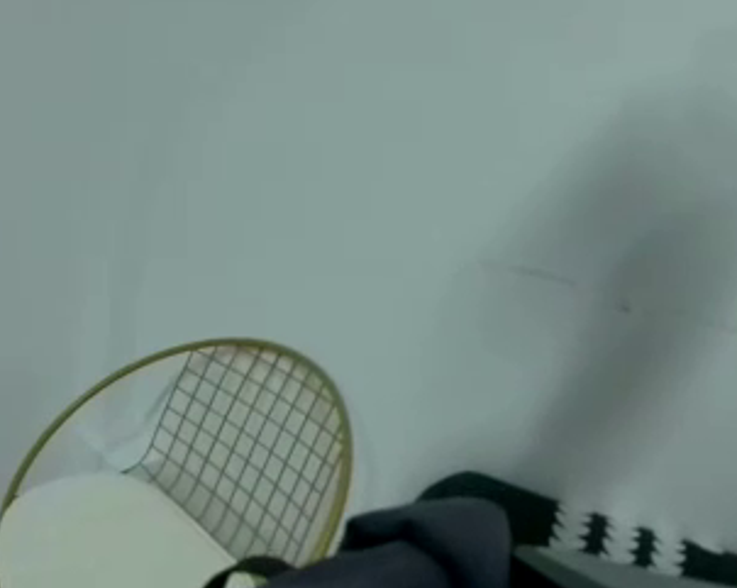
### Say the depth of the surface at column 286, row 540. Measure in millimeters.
547 mm

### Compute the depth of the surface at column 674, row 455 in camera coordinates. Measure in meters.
0.328 m

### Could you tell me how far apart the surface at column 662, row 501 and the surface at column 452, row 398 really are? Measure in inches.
12.8 in

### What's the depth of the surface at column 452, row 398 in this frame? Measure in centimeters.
47.6 cm

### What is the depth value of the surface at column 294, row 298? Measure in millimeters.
599 mm

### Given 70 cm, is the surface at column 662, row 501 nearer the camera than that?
Yep

